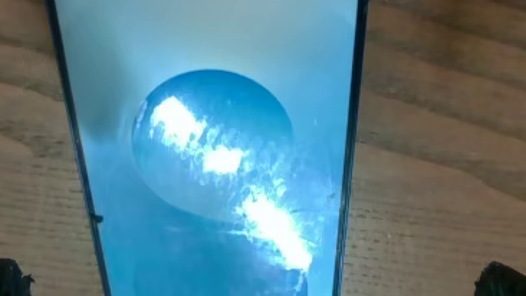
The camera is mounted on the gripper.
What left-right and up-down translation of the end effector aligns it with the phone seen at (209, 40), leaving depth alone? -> 10mm to the left and 40mm up
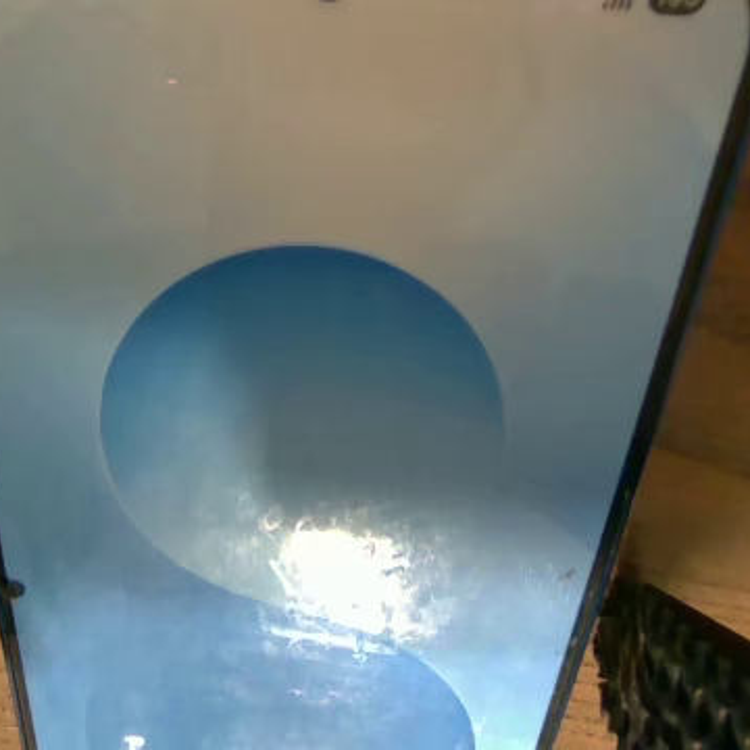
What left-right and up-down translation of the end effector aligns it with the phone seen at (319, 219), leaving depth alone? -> 4mm to the right and 56mm up
